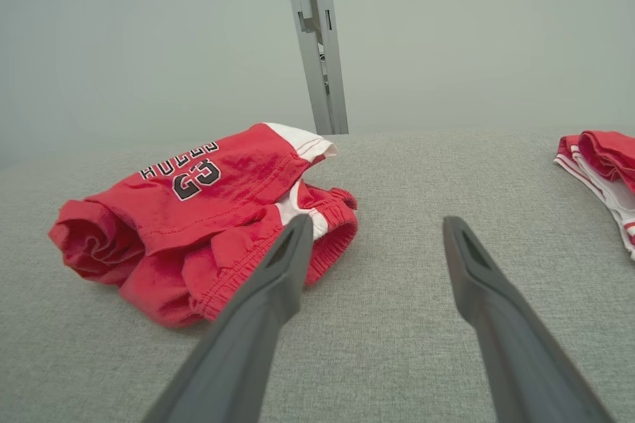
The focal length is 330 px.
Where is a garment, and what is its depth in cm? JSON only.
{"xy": [169, 237], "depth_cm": 20.3}
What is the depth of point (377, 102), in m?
0.725
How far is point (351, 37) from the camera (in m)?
0.658
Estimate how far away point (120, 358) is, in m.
0.197
